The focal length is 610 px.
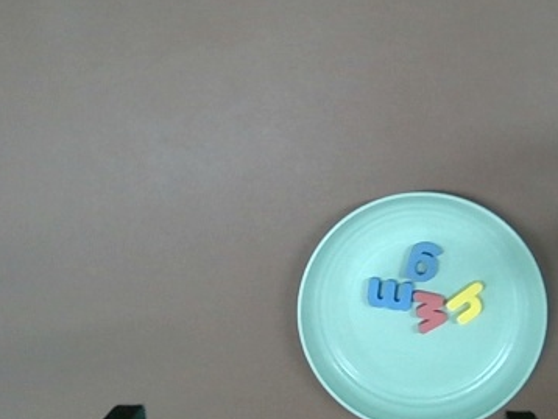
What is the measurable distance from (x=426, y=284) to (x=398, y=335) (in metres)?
0.050

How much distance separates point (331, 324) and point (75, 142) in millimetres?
269

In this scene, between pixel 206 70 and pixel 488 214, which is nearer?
pixel 488 214

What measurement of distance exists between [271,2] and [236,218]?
18.1 centimetres

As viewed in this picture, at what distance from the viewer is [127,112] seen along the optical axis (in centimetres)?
53.3

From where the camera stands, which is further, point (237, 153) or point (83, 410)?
point (83, 410)

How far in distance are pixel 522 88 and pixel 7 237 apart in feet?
1.513

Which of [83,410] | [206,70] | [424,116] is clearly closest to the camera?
[424,116]

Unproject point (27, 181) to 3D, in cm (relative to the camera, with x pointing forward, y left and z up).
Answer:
(55.8, 21.6, 2.4)

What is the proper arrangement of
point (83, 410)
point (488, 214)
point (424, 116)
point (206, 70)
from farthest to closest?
point (83, 410) → point (206, 70) → point (424, 116) → point (488, 214)

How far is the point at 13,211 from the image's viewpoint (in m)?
0.564

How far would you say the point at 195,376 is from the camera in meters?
0.546

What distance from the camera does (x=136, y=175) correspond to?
53.8cm

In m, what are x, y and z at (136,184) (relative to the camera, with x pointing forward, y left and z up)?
(0.539, 0.120, 0.021)

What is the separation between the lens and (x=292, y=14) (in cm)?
49.6

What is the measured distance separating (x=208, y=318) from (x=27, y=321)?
6.52 inches

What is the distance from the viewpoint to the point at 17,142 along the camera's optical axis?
556 millimetres

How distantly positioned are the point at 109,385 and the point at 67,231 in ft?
0.467

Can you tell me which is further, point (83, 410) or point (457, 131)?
point (83, 410)

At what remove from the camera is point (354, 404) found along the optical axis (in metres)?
0.500

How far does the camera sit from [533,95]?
18.21 inches

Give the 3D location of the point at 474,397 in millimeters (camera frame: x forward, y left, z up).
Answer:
(482, -161, -156)

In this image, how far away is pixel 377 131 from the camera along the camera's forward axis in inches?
19.35
